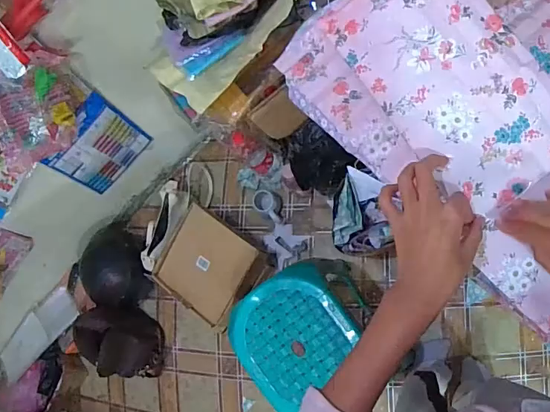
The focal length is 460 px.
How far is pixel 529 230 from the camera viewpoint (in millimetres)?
370

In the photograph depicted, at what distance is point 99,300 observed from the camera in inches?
61.12

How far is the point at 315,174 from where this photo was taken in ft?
4.13

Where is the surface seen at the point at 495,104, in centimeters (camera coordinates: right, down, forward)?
(21.9, -10.5, 41.5)

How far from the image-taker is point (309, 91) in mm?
522

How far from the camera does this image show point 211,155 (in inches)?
67.95

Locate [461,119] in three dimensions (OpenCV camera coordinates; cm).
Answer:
(18.6, -8.9, 42.9)

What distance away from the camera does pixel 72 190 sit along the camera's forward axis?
1363mm

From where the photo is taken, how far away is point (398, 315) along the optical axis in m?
0.39

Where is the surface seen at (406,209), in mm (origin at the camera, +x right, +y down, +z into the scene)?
(120, 3, 405)

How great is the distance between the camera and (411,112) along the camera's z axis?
447mm

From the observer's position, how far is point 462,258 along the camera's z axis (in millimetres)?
387
